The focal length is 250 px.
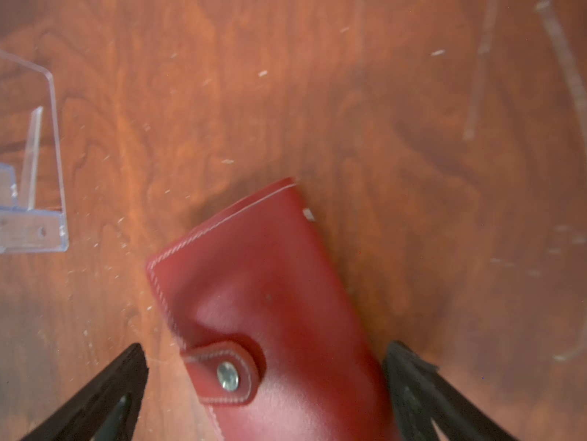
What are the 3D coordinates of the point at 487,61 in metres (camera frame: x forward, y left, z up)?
(0.096, -0.068, 0.053)

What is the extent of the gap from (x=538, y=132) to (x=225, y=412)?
0.479ft

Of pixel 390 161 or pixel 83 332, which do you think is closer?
pixel 390 161

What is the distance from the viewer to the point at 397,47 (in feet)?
0.330

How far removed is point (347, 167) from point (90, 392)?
11.1 cm

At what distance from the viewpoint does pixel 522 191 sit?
9.8cm

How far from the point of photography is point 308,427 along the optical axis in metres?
0.088

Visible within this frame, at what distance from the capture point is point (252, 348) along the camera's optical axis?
0.090 metres

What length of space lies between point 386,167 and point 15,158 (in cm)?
22.6

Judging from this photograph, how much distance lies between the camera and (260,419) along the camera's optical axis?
9.1 cm

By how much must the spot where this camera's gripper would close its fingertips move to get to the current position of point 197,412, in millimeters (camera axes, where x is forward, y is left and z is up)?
(39, 41, -51)

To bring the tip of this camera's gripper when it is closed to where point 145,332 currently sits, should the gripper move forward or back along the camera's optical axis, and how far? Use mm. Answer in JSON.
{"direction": "forward", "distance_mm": 41}

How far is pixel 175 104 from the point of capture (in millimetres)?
119

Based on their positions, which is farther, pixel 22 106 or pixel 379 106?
pixel 22 106

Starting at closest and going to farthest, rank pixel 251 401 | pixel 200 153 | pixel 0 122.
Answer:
pixel 251 401
pixel 200 153
pixel 0 122

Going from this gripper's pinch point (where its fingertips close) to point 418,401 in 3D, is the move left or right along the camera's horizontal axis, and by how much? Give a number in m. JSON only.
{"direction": "right", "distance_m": 0.051}

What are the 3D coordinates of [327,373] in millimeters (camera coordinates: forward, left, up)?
(87, -11, -48)

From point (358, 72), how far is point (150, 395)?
19.2 cm

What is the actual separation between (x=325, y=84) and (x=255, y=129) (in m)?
0.035

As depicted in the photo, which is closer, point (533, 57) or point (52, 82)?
point (533, 57)

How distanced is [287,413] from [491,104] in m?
0.126

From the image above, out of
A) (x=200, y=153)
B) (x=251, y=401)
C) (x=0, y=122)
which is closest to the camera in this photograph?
(x=251, y=401)

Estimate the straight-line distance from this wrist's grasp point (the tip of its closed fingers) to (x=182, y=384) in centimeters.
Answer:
7.3

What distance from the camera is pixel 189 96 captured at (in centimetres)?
11.8

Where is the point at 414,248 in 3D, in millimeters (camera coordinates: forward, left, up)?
(107, -48, -10)

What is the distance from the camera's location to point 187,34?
0.377 ft

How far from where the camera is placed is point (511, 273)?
10.2cm
